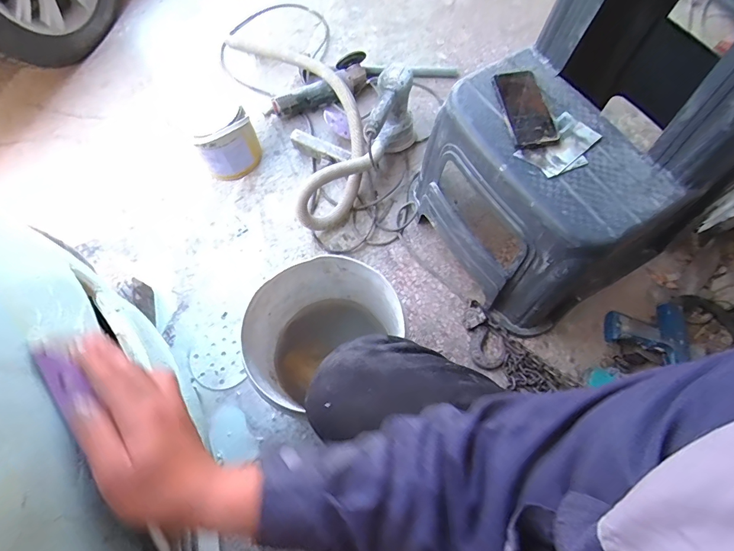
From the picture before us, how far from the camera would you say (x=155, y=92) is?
129.2cm

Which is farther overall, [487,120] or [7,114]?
[7,114]

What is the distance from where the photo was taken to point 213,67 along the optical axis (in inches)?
51.06

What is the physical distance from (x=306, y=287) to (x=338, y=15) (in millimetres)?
1050

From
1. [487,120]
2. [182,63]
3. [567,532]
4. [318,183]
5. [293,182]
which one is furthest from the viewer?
[182,63]

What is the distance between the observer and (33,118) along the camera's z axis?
140.8 centimetres

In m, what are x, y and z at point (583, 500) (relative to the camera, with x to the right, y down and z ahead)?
(0.128, 0.133, 0.247)

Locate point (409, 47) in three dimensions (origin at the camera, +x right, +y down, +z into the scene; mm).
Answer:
(132, -709, 1300)

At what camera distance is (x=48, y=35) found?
1.382 m

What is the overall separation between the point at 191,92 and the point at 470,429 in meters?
1.301

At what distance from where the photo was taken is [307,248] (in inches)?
39.58

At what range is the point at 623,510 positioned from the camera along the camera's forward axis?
21.2cm

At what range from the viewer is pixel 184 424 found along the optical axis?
1.207 ft

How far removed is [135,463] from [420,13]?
4.843ft

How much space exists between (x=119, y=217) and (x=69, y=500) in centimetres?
91.5

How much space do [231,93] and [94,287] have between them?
878mm

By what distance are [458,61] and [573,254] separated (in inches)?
34.32

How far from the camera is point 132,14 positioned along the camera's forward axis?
5.094 feet

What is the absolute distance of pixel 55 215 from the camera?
3.492 feet

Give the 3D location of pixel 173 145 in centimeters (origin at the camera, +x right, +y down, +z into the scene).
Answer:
(-54.4, -36.6, 117.5)

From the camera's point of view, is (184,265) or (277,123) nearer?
(184,265)

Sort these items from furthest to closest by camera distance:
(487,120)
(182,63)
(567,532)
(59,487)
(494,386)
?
(182,63), (487,120), (494,386), (59,487), (567,532)

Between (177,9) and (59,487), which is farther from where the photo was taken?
(177,9)
